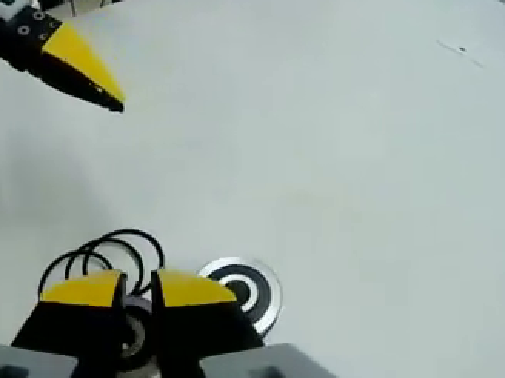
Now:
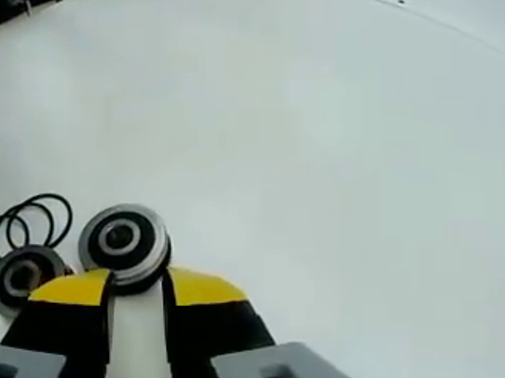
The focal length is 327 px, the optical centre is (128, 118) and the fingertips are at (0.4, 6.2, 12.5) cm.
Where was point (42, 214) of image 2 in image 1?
[125, 253]
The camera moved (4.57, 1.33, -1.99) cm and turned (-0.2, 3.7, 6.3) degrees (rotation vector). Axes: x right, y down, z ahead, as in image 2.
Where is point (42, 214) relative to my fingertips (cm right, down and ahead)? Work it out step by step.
In image 1: (125, 253)
Lens distortion: small
Corrected for the turn = (125, 253) rotated by (0.2, -3.7, -6.3) degrees = (119, 253)
Disparity in x = 119 − 42 = 77 px
Pixels from centre = 119 − 128 = -9 px
Depth = (focal length × move right − pixels from centre × move ahead) ÷ disparity = (327 × 4.57 − (-9) × (-1.99)) ÷ 77 = (1494.39 − 17.91) ÷ 77 = 1476.48 ÷ 77 = 19.2 cm
Right of the camera ≈ -5.3 cm
Down from the camera ≈ 5.9 cm
From the fingertips = (right, down, depth) − fingertips = (-5.3, 5.9, 19.2) − (0.4, 6.2, 12.5) = (-5.7, -0.3, 6.7) cm
If I closed now, would that point be between the fingertips? no
